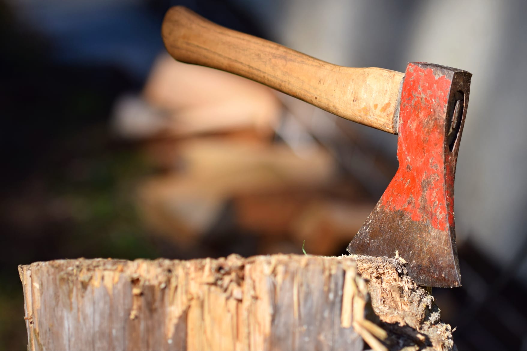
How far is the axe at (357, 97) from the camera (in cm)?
171.2
